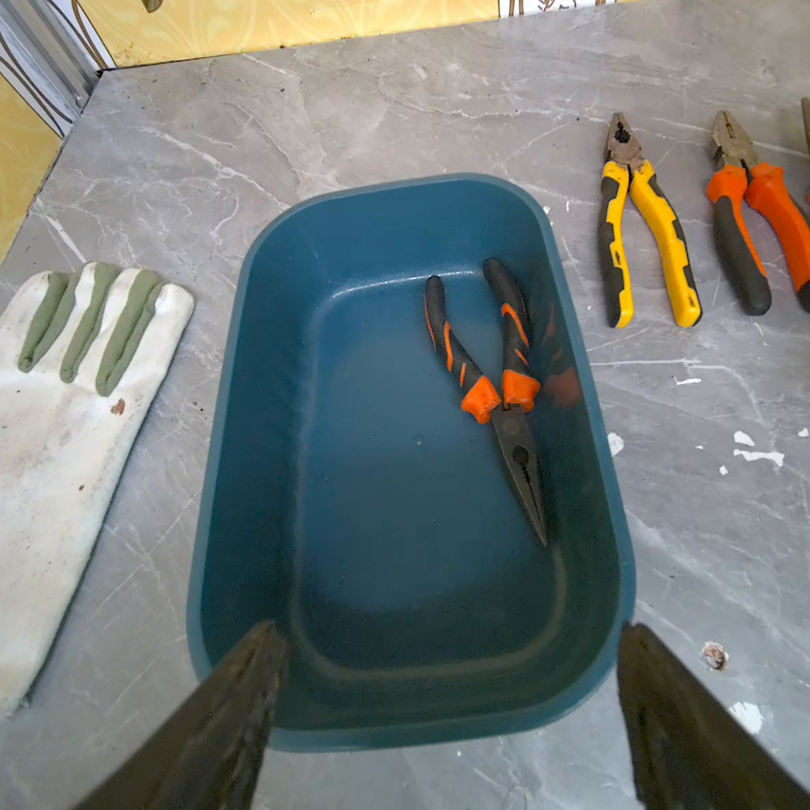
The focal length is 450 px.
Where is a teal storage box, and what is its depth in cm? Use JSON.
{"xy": [448, 628], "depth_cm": 21.1}
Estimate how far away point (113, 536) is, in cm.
25.2
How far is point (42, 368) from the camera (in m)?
0.30
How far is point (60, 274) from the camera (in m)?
0.34
